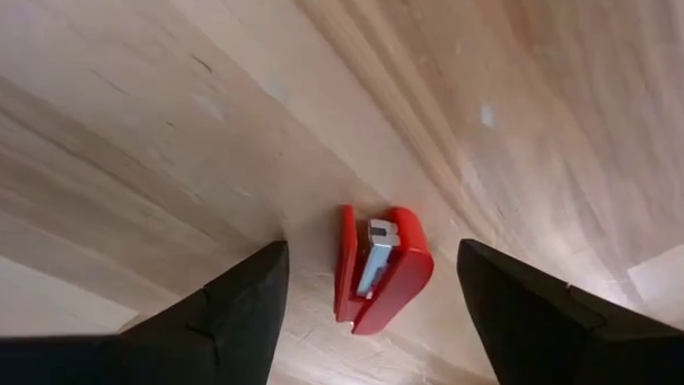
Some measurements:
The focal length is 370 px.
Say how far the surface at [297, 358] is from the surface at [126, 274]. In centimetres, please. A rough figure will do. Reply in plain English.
The vector from the surface at [297, 358] to the surface at [126, 274] has a length of 8 centimetres.
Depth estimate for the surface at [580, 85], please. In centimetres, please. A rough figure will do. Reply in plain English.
Measured from the camera, the surface at [580, 85] is 9 centimetres away.
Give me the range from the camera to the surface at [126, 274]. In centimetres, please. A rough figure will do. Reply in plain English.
The surface at [126, 274] appears at a camera distance of 12 centimetres.
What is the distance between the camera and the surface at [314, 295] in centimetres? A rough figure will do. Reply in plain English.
From the look of it, the surface at [314, 295] is 13 centimetres from the camera.
